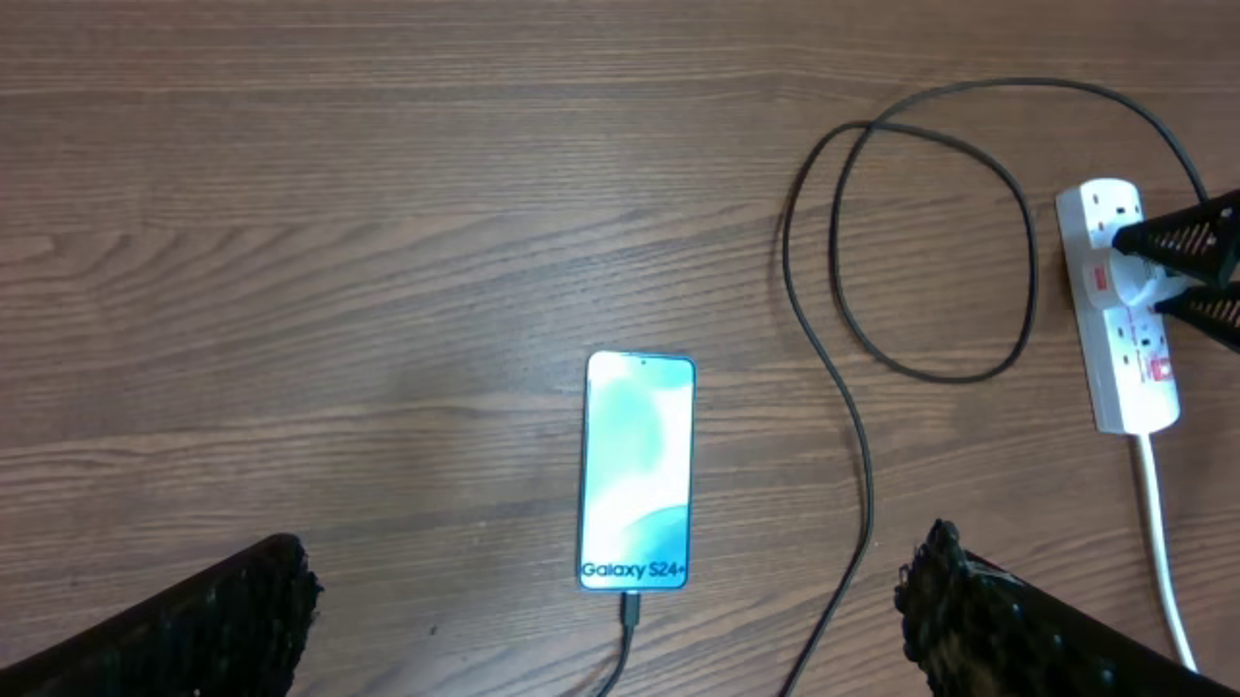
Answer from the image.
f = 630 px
Test: the phone width greater than 5 inches? Return JSON.
Answer:
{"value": false}
Along whichever side is longest, how long is the phone, in inches? Return JSON.
Answer:
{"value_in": 6.2}
what depth is the white plug near x=1120, y=283 at
In inches, please. Return JSON.
Answer:
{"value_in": 18.6}
Checking: how far is the phone from my camera right now, in inches? Return JSON.
Answer:
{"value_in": 17.0}
